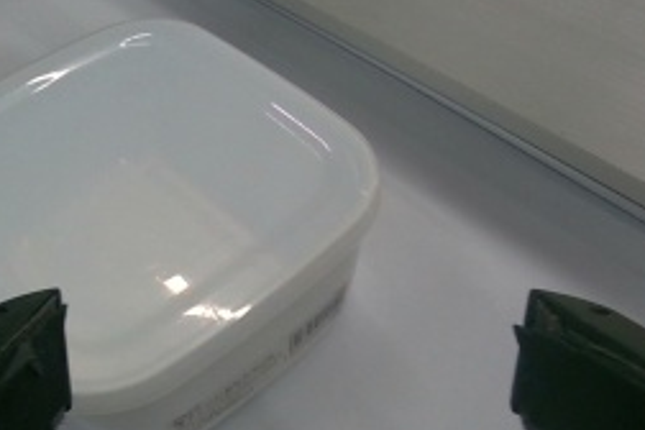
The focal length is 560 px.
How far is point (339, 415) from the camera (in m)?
0.181
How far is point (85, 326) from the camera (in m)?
0.135
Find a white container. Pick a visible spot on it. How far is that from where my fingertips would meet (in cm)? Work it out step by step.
Where the fingertips would meet: pixel (286, 318), depth ≈ 11.2 cm
White container: pixel (142, 180), depth ≈ 15.8 cm
Ahead = object depth - fingertip depth = 15.8 - 11.2 = 4.6 cm
Right of the fingertips ≈ -3.7 cm
Down from the fingertips ≈ -3.6 cm
Distance = sqrt(ahead^2 + right^2 + down^2) = sqrt(4.6^2 + (-3.7)^2 + (-3.6)^2) = 6.9 cm
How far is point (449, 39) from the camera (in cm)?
25.7
